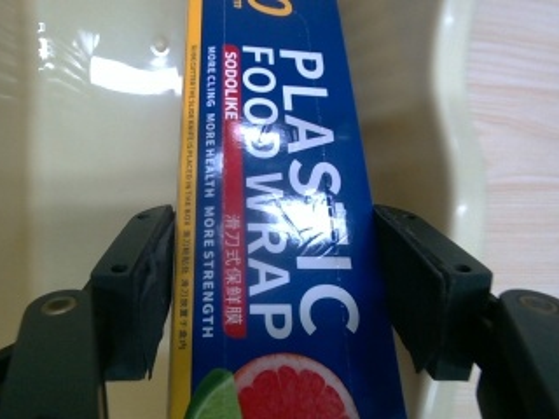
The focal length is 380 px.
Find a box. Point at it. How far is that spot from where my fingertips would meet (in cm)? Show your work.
Where the fingertips would meet: at (266, 234), depth ≈ 11.4 cm
Box: at (283, 353), depth ≈ 8.0 cm
Ahead = object depth - fingertip depth = 8.0 - 11.4 = -3.4 cm
Right of the fingertips ≈ 0.1 cm
Down from the fingertips ≈ 2.3 cm
Distance = √(ahead² + right² + down²) = √((-3.4)² + 0.1² + 2.3²) = 4.1 cm
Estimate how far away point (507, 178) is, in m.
0.270
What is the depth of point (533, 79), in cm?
25.9
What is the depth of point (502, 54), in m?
0.252
